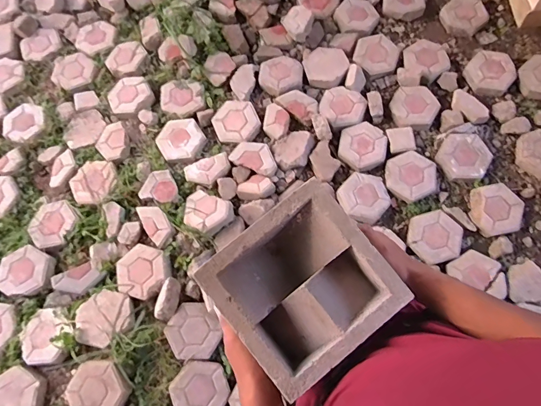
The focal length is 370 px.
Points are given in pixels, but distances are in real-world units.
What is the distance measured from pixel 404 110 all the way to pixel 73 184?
149.8 centimetres

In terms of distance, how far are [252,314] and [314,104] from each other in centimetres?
133.7

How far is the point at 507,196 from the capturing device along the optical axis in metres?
1.467

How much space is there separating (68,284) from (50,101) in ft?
3.046

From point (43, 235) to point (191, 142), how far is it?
72.0cm

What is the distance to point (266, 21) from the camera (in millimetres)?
1867

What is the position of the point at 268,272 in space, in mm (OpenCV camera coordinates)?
(-2, 94, 511)

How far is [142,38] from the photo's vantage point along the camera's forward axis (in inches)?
73.91

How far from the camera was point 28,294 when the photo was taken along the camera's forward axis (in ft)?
5.036

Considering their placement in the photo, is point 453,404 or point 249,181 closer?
point 453,404

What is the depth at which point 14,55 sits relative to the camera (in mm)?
1972

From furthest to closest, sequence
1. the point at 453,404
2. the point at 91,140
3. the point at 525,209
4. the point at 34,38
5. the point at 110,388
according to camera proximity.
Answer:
the point at 34,38 > the point at 91,140 > the point at 525,209 > the point at 110,388 > the point at 453,404

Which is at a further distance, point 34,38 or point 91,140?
point 34,38

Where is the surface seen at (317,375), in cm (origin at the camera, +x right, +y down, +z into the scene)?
(5.7, 20.7, 44.8)

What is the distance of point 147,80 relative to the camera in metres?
1.826

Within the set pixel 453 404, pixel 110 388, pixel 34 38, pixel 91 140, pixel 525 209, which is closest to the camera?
pixel 453 404

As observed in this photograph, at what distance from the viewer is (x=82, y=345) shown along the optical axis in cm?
141.7

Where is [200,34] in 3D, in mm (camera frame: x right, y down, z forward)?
(-324, -782, 1764)

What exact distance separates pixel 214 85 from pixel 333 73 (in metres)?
0.556

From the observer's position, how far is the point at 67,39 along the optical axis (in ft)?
6.474

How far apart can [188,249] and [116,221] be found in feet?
1.087

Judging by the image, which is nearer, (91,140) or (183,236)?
(183,236)

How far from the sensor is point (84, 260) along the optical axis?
1.581 meters
